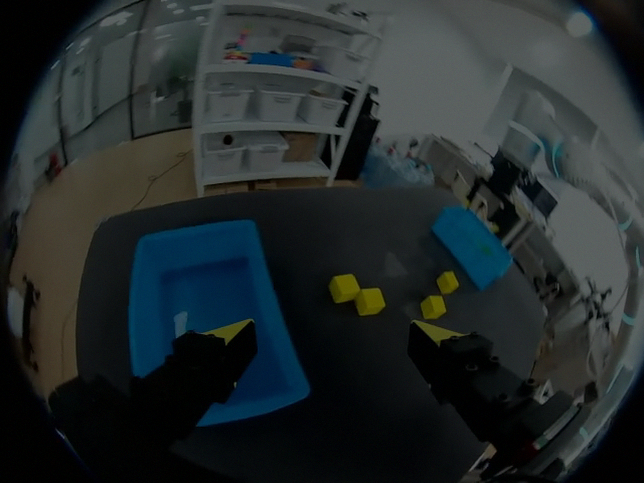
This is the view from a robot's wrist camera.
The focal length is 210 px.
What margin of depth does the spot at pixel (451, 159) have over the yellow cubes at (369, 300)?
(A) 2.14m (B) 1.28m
(A)

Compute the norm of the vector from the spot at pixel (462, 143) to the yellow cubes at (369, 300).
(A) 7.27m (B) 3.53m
(B)

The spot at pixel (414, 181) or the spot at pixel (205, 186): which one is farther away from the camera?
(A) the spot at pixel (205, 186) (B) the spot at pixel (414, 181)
(B)

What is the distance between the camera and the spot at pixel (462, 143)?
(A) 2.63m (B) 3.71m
(A)

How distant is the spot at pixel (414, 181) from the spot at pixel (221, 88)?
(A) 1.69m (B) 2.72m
(A)

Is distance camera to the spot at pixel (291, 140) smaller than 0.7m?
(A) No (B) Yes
(A)

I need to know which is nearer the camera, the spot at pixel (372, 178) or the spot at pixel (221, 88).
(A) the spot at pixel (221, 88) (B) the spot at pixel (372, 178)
(A)

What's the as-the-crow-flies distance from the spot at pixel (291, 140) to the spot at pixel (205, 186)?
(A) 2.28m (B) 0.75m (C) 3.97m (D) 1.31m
(B)

